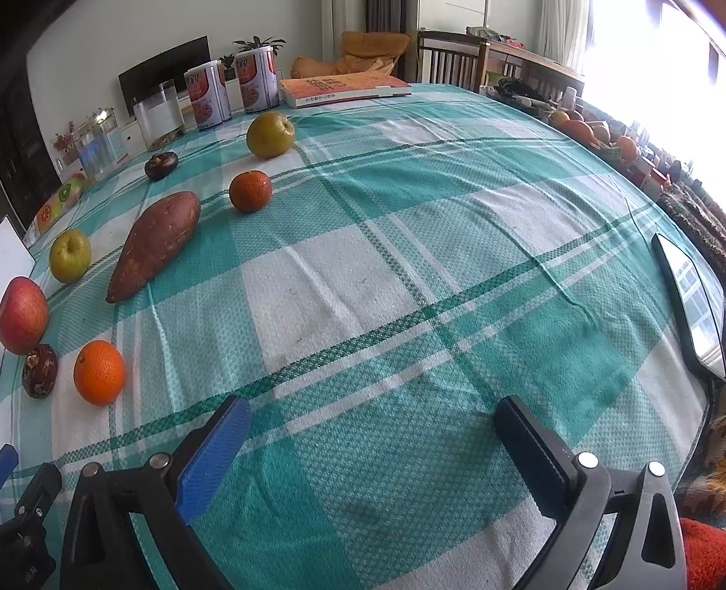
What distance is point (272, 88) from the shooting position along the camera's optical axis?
38.1cm

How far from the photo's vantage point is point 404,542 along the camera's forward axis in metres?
0.073

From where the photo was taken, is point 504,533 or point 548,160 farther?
point 548,160

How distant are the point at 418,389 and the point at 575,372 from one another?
8.1 cm

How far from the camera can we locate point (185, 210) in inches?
6.37

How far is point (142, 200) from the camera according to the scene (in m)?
0.238

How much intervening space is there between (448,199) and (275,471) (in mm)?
197

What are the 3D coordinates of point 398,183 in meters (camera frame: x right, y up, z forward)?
(0.027, 0.087, 0.212)

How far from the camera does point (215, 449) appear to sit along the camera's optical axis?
73 mm

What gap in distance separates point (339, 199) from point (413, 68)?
2390mm

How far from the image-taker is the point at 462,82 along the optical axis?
1496 mm

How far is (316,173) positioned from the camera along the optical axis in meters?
0.226

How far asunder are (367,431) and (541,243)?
0.536 ft

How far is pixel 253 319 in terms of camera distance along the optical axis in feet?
0.445

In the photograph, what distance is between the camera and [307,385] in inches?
4.48

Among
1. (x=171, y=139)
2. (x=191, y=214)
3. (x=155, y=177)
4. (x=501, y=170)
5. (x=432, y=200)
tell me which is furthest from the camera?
(x=171, y=139)

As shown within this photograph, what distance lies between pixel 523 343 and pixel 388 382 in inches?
2.68

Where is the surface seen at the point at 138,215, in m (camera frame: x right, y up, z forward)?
(-0.225, 0.084, 0.217)

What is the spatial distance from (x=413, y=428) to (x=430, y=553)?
0.051 meters

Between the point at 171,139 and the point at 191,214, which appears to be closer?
the point at 191,214

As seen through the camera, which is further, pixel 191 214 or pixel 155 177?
pixel 155 177

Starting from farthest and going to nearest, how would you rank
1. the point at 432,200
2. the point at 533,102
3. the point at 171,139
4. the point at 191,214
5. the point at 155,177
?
the point at 533,102 → the point at 171,139 → the point at 155,177 → the point at 432,200 → the point at 191,214

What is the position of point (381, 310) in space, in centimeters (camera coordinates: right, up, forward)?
(0.9, -0.7, 13.7)
